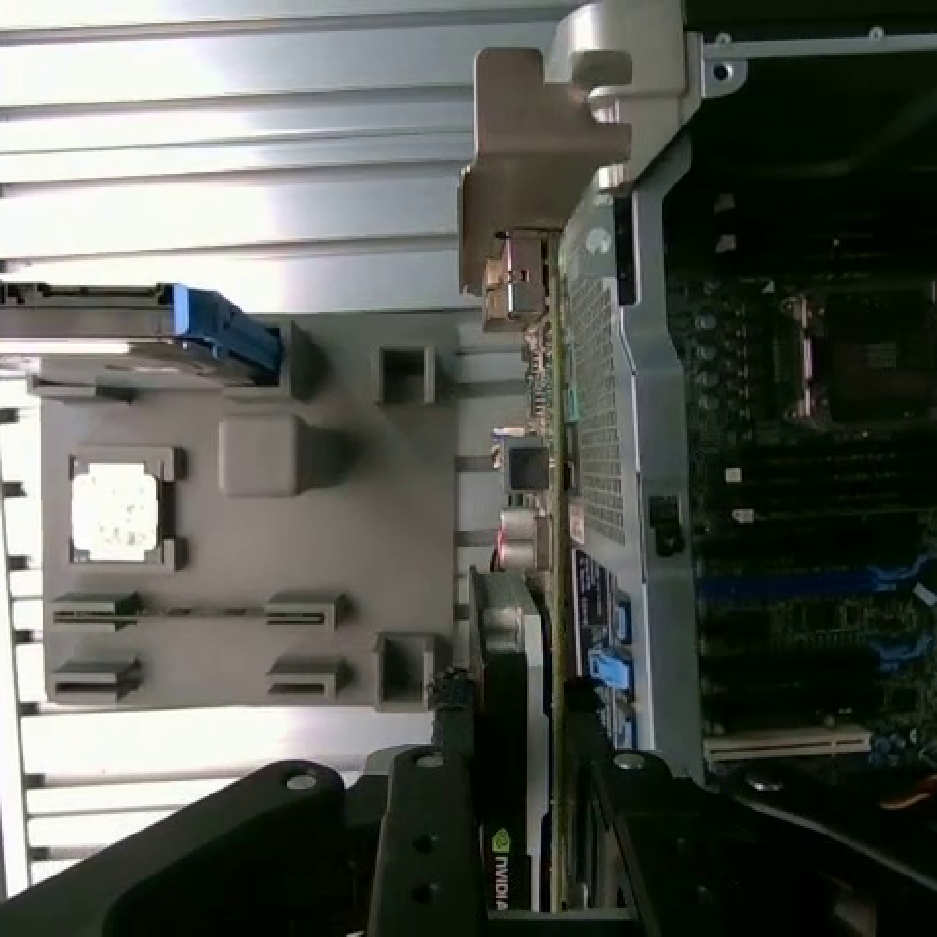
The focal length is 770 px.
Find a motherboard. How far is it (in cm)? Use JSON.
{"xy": [889, 346], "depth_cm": 39.6}
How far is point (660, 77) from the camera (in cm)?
24.3
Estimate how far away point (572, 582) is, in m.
0.401
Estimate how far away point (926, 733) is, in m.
0.405
